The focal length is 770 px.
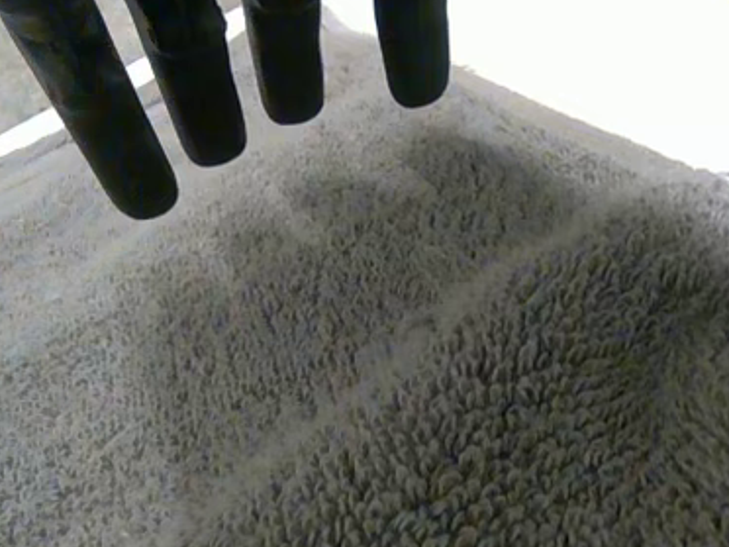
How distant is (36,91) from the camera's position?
0.589 m

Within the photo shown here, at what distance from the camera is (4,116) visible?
0.588 metres

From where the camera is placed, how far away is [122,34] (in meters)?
0.590

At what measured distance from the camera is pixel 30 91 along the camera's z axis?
587 mm
